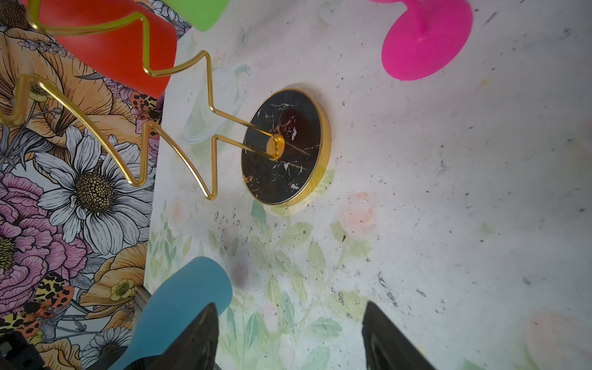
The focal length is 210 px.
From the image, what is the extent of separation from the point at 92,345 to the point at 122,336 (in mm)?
68

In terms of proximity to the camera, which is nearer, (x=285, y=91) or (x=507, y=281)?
(x=507, y=281)

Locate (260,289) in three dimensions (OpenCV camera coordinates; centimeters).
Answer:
(-4.5, 13.4, 31.6)

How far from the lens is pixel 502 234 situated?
159 mm

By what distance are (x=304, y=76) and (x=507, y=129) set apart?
22.9 centimetres

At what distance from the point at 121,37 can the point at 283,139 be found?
0.617ft

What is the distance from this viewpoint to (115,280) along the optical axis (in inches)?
24.72

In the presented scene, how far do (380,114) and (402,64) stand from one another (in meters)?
0.049

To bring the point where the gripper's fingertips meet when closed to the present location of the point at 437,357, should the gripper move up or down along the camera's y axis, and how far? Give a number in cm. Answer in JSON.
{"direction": "down", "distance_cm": 7.8}

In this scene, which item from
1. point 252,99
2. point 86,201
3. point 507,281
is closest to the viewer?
point 507,281

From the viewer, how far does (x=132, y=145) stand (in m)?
0.647

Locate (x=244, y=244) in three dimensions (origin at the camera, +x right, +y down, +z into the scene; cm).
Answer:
(-7.7, 7.7, 34.8)

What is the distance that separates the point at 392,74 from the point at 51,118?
0.766 meters

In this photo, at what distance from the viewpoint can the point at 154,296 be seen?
24.7cm

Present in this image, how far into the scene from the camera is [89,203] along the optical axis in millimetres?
575

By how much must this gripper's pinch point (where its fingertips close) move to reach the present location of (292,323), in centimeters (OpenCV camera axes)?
(0.4, 10.8, 18.0)

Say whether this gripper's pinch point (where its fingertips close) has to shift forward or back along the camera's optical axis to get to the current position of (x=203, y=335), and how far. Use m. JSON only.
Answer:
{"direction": "back", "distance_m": 0.018}

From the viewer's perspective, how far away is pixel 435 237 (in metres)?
0.184

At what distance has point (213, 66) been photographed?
1.547 ft

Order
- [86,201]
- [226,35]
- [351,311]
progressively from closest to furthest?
1. [351,311]
2. [226,35]
3. [86,201]

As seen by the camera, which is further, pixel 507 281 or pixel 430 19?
pixel 430 19

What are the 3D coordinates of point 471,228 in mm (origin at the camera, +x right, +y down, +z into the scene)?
(149, 25, 170)

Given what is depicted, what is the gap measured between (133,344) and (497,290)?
33.2 cm

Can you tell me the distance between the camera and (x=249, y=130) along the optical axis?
1.087 ft

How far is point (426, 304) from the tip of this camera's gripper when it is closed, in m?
0.158

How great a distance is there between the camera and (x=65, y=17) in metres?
0.178

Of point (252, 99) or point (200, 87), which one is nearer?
point (252, 99)
